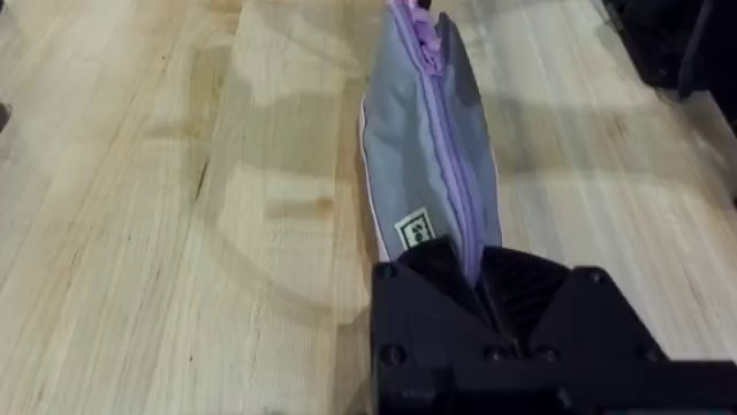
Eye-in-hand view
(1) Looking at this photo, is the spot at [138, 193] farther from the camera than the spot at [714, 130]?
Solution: nope
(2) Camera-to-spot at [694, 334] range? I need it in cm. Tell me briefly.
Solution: About 27.3cm.
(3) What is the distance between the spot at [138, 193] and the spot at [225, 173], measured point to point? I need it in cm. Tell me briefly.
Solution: Around 5.6cm, point to point.
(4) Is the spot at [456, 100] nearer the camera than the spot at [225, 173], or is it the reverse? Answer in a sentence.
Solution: That would be the spot at [456, 100].
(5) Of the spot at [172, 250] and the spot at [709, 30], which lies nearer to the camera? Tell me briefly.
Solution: The spot at [172, 250].
